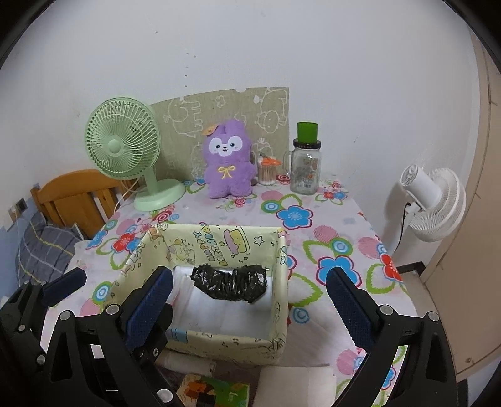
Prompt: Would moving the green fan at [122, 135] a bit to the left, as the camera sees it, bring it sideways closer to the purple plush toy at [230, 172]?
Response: No

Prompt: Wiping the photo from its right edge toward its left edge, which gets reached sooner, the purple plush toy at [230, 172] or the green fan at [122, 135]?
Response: The purple plush toy

